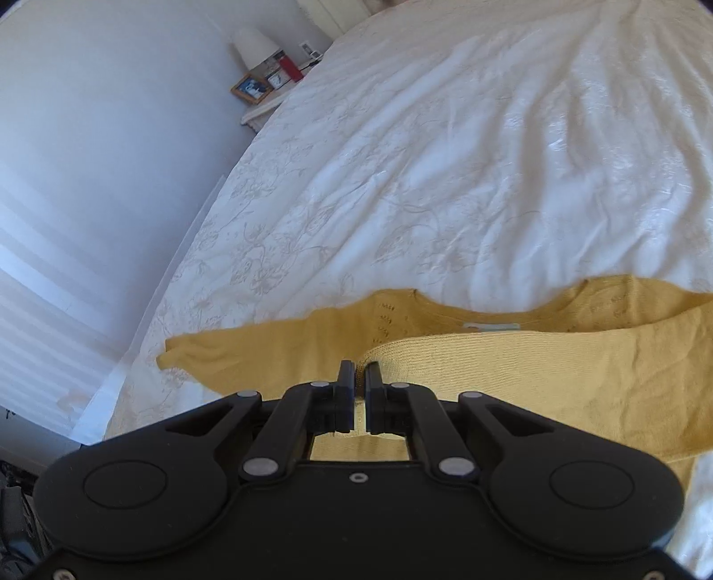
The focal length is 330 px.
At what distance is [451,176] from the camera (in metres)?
0.43

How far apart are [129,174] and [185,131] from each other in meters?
0.37

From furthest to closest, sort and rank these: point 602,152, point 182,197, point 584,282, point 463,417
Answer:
point 182,197, point 602,152, point 584,282, point 463,417

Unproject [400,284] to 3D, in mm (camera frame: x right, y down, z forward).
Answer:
(46, -11, 384)

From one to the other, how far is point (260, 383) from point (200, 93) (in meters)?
1.59

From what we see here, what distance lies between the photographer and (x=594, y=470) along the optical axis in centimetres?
4.6

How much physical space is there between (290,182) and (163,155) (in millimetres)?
1021

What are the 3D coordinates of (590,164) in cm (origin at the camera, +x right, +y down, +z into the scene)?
(27.8, -15.6, 30.8)

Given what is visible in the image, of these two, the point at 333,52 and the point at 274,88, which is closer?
the point at 333,52

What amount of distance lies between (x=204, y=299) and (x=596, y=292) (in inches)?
24.38

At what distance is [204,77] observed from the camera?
130.6cm

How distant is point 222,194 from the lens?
77.1 centimetres

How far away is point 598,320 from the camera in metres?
0.25

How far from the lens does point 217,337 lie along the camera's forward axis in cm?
52.1

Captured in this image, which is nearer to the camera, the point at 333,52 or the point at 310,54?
the point at 333,52

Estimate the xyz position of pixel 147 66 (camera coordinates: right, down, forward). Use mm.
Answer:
(-993, -1053, 1022)

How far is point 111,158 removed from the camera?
989 millimetres

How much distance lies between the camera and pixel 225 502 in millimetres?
45

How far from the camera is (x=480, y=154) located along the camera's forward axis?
0.42 m

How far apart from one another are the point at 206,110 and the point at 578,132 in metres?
1.65

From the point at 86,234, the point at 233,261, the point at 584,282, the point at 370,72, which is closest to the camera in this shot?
the point at 584,282

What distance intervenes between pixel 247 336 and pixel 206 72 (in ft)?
5.25

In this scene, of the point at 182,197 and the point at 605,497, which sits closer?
the point at 605,497
